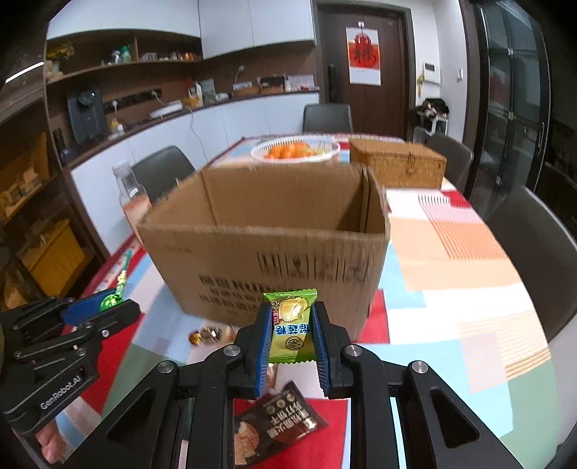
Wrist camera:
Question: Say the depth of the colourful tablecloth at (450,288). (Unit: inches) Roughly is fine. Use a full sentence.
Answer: From where the picture was taken, the colourful tablecloth at (450,288) is about 11 in away.

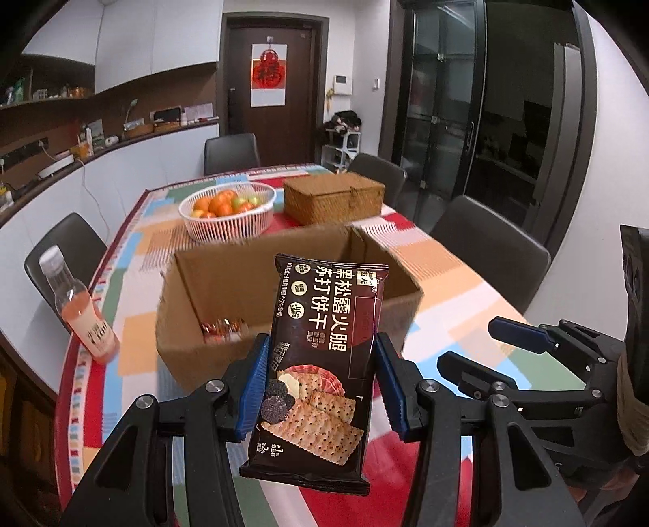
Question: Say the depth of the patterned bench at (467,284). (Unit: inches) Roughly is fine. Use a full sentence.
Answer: From where the picture was taken, the patterned bench at (467,284) is about 19 in away.

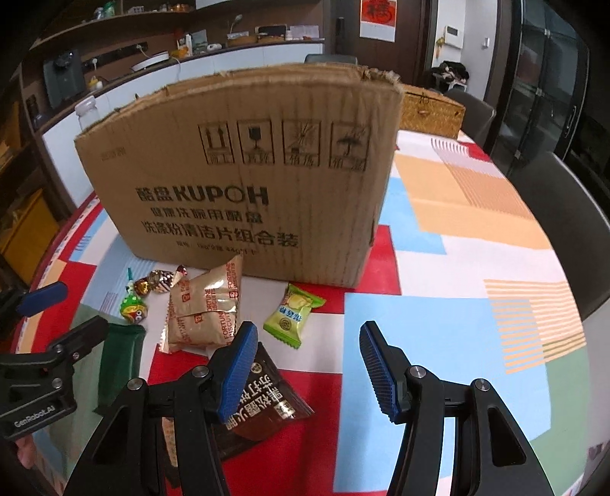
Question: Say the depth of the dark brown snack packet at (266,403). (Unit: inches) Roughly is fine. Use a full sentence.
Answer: From where the picture was taken, the dark brown snack packet at (266,403) is about 5 in away.

